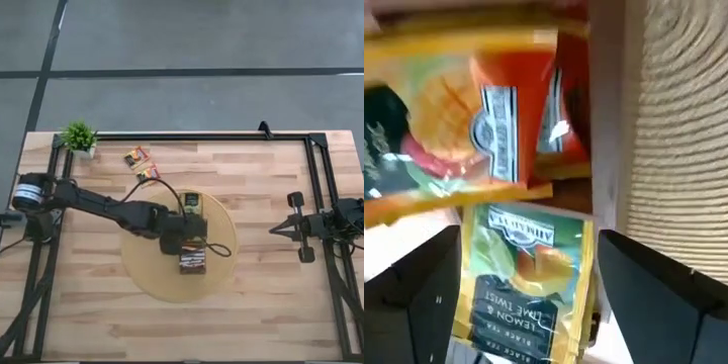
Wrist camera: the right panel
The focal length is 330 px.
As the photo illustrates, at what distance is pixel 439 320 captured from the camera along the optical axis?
0.247 feet

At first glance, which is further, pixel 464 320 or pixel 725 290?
pixel 464 320

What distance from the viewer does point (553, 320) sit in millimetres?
149

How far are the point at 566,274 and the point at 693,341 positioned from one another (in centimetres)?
8.0

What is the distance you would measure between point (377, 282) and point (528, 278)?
3.69 inches

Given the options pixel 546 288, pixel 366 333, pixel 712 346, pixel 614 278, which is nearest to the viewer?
pixel 366 333

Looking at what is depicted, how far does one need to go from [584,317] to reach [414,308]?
10.4 centimetres

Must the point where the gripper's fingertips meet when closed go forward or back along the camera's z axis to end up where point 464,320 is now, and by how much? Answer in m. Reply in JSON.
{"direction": "forward", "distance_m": 0.051}

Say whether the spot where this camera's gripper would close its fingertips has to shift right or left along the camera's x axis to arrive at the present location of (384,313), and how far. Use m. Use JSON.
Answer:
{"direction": "left", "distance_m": 0.021}

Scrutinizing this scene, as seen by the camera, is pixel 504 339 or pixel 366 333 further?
pixel 504 339

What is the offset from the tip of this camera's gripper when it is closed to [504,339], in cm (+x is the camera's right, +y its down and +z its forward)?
(-1.7, 5.6, 4.7)

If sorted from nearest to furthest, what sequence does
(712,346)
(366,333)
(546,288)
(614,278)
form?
(366,333)
(712,346)
(614,278)
(546,288)

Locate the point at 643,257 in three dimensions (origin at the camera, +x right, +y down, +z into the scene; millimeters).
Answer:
(25, 19, 88)

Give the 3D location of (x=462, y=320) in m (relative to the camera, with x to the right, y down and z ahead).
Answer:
(-0.042, 0.071, 0.161)

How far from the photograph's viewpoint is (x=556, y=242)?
0.141 meters

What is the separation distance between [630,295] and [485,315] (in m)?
0.093

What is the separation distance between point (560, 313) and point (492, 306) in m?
0.033

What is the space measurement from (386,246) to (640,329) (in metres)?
0.340

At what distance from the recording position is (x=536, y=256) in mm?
145

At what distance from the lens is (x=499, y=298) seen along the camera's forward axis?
0.155 metres

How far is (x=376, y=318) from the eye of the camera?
43mm

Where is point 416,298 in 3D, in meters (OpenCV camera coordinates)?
(-0.024, 0.022, 0.059)

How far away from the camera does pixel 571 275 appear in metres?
0.144

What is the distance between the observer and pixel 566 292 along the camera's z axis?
0.146 metres

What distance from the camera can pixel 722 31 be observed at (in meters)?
0.127

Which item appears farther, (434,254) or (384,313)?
(434,254)

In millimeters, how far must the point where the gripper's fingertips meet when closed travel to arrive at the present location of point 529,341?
71
